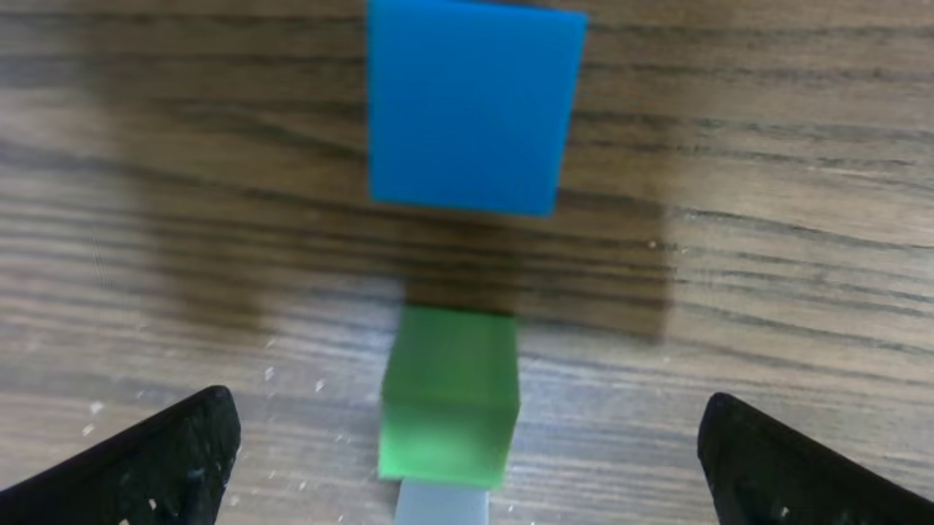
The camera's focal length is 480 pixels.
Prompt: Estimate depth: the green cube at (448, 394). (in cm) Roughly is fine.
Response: 9 centimeters

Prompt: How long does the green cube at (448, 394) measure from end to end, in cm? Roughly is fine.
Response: 4 centimeters

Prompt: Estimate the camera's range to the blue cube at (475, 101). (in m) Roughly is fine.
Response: 0.06 meters

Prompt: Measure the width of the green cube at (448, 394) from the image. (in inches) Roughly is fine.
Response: 1 inch

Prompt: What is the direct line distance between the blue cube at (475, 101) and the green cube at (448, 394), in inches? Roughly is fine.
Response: 2 inches

